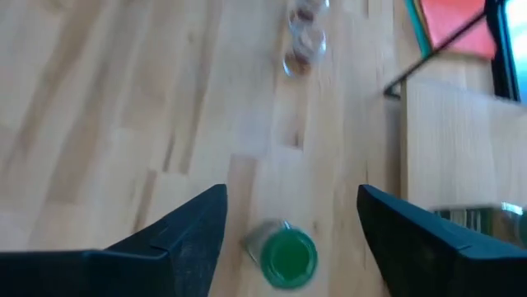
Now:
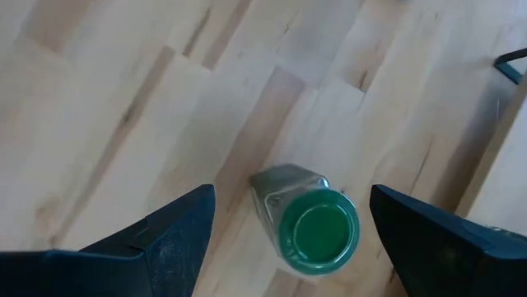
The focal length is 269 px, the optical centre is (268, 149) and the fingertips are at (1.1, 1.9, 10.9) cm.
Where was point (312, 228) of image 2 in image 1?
[283, 257]
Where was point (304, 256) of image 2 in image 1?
[283, 278]
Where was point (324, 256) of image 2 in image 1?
[296, 274]
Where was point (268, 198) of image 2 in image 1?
[253, 249]
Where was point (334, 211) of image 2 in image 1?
[296, 242]
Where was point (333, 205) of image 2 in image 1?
[292, 237]
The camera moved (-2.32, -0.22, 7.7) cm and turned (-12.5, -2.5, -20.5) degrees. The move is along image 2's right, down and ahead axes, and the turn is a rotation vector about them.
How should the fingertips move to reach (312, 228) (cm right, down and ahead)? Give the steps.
In image 1: (283, 257)
Lens distortion: small
Without the rotation = (283, 257) rotated by (12.5, 2.5, 20.5) degrees = (267, 195)
Shift in x = 267 − 312 = -45 px
Pixels from centre = 267 − 268 = -1 px
Depth = (focal length × move right − pixels from centre × move ahead) / shift = (269 × (-2.32) − (-1) × 7.7) / (-45) = (-624.08 − (-7.7)) / (-45) = -616.38 / (-45) = 13.7 cm
Right of the camera = (x − centre x) × depth / focal length = (312 − 268) × 13.7 / 269 = 2.2 cm
Down from the camera = (y − centre y) × depth / focal length = (228 − 149) × 13.7 / 269 = 4.0 cm
Offset = (right, down, depth) − fingertips = (2.2, 4.0, 13.7) − (1.1, 1.9, 10.9) = (1.1, 2.1, 2.8) cm
If I closed now, would that point be between the fingertips? no
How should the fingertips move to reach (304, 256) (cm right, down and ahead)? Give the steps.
In image 1: (283, 278)
Lens distortion: small
Without the rotation = (283, 278) rotated by (12.5, 2.5, 20.5) degrees = (260, 212)
Shift in x = 260 − 304 = -44 px
Pixels from centre = 260 − 268 = -8 px
Depth = (focal length × move right − pixels from centre × move ahead) / shift = (269 × (-2.32) − (-8) × 7.7) / (-44) = (-624.08 − (-61.6)) / (-44) = -562.48 / (-44) = 12.8 cm
Right of the camera = (x − centre x) × depth / focal length = (304 − 268) × 12.8 / 269 = 1.7 cm
Down from the camera = (y − centre y) × depth / focal length = (256 − 149) × 12.8 / 269 = 5.1 cm
Offset = (right, down, depth) − fingertips = (1.7, 5.1, 12.8) − (1.1, 1.9, 10.9) = (0.6, 3.2, 1.9) cm
If I closed now, would that point be between the fingertips? no
